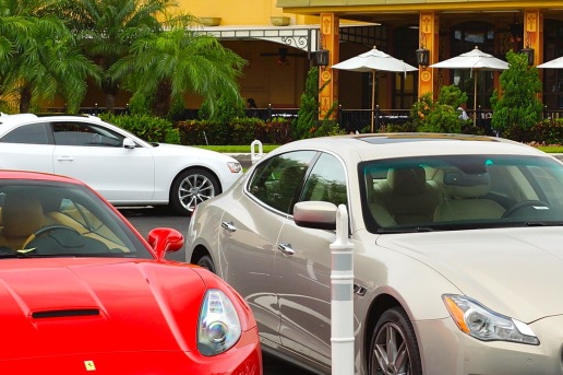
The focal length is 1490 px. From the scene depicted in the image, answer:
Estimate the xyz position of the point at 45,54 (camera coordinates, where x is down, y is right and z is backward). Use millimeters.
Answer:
(-3659, -6470, -41080)

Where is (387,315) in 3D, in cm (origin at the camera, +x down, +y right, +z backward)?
(64, 53, -742)

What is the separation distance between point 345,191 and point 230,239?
1431 millimetres

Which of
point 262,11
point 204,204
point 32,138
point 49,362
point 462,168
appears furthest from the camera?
point 262,11

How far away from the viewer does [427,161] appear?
27.6 feet

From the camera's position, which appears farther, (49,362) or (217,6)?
(217,6)

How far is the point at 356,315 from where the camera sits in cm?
776

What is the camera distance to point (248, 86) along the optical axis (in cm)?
5180

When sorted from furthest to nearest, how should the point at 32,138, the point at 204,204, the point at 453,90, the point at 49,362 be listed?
the point at 453,90 → the point at 32,138 → the point at 204,204 → the point at 49,362

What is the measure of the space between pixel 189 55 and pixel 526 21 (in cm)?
941

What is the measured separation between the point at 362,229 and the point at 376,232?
8 cm

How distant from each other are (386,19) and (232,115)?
296 inches

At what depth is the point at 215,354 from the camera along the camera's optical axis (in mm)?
6464

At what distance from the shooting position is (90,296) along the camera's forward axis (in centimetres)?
658

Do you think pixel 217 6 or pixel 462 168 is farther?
pixel 217 6

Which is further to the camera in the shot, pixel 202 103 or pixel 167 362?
pixel 202 103

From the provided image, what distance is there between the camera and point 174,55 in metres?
40.9

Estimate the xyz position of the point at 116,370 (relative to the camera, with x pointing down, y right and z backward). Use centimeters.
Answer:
(74, -67, -617)

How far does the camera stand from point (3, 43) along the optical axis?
40.2 meters

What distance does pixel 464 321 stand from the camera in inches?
271

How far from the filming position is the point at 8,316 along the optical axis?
20.9 feet

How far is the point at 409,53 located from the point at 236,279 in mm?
38795

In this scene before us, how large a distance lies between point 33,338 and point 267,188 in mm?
3361
